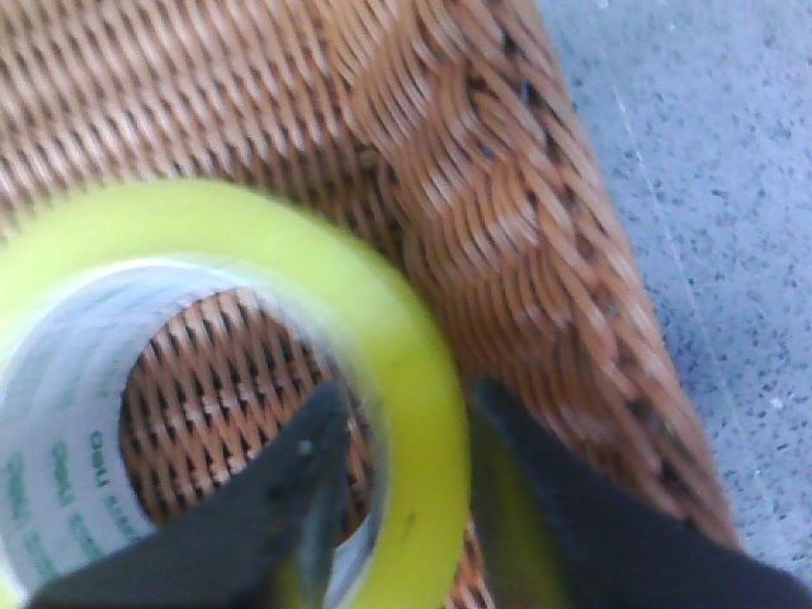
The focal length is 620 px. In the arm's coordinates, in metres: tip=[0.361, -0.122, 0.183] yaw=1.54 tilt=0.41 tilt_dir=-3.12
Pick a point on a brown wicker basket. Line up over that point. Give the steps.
Brown wicker basket: pixel (412, 119)
Going straight down, the gripper lands at: (404, 457)
Gap right in the image ≈ 0.000 m
Gap up in the image ≈ 0.074 m
Image right, in the arm's axes = (cos(yaw), sin(yaw)) = (cos(1.54), sin(1.54)) = (0.031, 1.000)
Image up, in the arm's axes = (-sin(yaw), cos(yaw)) = (-1.000, 0.031)
Move = gap right · image right + gap up · image up = 0.000 · (0.031, 1.000) + 0.074 · (-1.000, 0.031) = (-0.074, 0.002) m
Goal = tip + move = (0.361, -0.122) + (-0.074, 0.002) = (0.287, -0.120) m
Length of the move = √((-0.074)² + 0.002²) = 0.074 m
Lined up before moving (within 0.02 m)? 0.074 ≥ 0.02, so no
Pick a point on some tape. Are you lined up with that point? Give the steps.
Tape: pixel (97, 272)
Going straight down, the gripper lands at: (404, 457)
Gap right in the image ≈ -0.058 m
Gap up in the image ≈ 0.032 m
Image right, in the arm's axes = (cos(yaw), sin(yaw)) = (cos(1.54), sin(1.54)) = (0.031, 1.000)
Image up, in the arm's axes = (-sin(yaw), cos(yaw)) = (-1.000, 0.031)
Move = gap right · image right + gap up · image up = -0.058 · (0.031, 1.000) + 0.032 · (-1.000, 0.031) = (-0.034, -0.057) m
Goal = tip + move = (0.361, -0.122) + (-0.034, -0.057) = (0.327, -0.179) m
Length of the move = √((-0.034)² + (-0.057)²) = 0.066 m
Lined up (within 0.02 m)? 0.066 ≥ 0.02, so no
